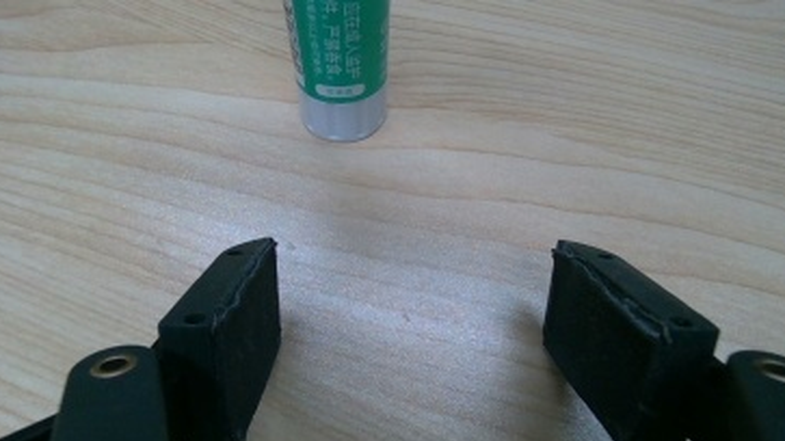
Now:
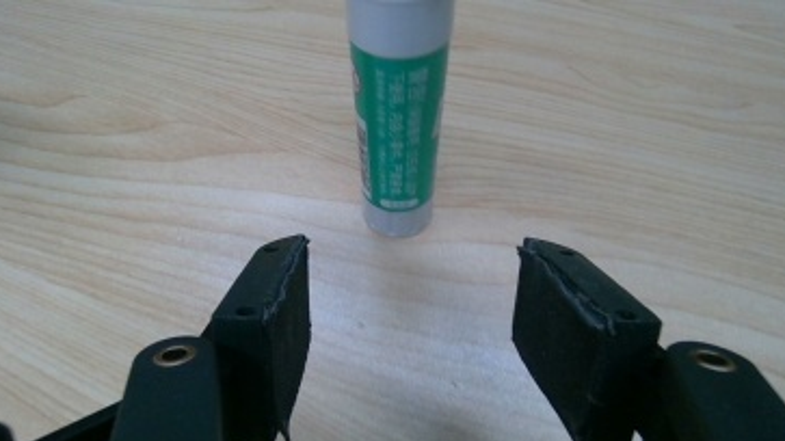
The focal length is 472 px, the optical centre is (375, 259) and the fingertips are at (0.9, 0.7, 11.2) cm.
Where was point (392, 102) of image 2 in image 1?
out of view
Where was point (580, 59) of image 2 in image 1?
out of view
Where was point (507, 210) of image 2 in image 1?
[478, 112]
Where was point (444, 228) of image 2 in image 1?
[400, 131]
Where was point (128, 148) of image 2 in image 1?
[7, 35]
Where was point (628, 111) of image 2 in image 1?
[625, 4]
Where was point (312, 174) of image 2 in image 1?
[240, 68]
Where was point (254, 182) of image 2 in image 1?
[165, 77]
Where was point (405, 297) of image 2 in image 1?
[349, 212]
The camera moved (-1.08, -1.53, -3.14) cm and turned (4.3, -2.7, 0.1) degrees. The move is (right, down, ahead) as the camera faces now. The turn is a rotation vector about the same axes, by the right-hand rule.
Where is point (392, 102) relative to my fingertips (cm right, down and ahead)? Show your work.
In image 1: out of view, so can't triangulate
Depth by eye ≈ 11.9 cm
Right of the camera = (x - centre x) * depth / focal length = (392 - 375) * 11.9 / 472 = 0.4 cm
Down from the camera = (y - centre y) * depth / focal length = (102 - 259) * 11.9 / 472 = -4.0 cm
Offset = (right, down, depth) - fingertips = (0.4, -4.0, 11.9) - (0.9, 0.7, 11.2) = (-0.5, -4.7, 0.7) cm
If I closed now, would that point be between the fingertips? no
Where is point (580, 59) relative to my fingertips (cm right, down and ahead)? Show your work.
In image 1: out of view, so can't triangulate
Depth by eye ≈ 22.0 cm
Right of the camera ≈ 9.7 cm
Down from the camera ≈ -9.4 cm
Offset = (right, down, depth) - fingertips = (9.7, -9.4, 22.0) - (0.9, 0.7, 11.2) = (8.8, -10.1, 10.8) cm
If I closed now, would that point be between the fingertips? no
